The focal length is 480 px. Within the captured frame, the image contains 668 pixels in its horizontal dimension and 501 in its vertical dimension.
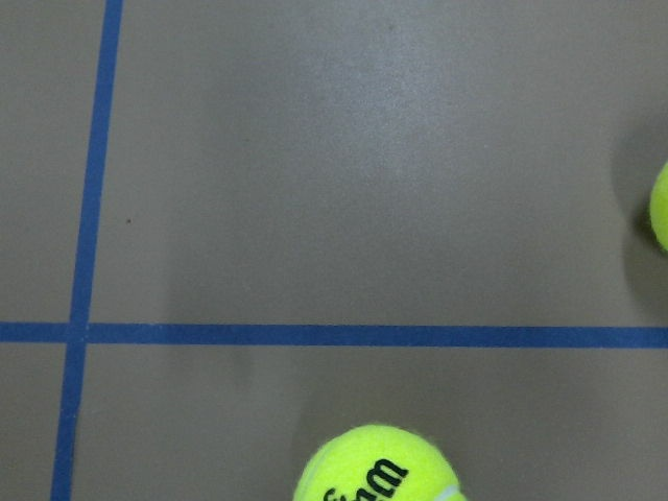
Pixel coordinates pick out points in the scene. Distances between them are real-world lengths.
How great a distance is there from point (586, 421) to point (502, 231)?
0.317 ft

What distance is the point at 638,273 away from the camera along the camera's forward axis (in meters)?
0.235

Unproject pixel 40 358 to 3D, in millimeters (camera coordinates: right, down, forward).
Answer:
(-146, 55, 238)

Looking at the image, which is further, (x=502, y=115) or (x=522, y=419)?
(x=502, y=115)

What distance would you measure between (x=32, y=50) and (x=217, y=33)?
0.343ft

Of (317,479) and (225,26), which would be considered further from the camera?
(225,26)

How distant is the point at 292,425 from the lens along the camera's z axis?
0.229m

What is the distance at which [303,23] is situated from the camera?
0.264 meters

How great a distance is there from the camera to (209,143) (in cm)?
25.4

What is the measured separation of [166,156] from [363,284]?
12.4 centimetres

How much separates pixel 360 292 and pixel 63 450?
0.531 ft

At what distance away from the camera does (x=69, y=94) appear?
0.262 m

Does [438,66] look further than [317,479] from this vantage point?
Yes

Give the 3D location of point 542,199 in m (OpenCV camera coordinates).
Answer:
(0.105, -0.025, 0.243)

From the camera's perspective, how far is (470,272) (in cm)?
23.8

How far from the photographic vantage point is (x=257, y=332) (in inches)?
9.31

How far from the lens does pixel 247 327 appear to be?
0.237m
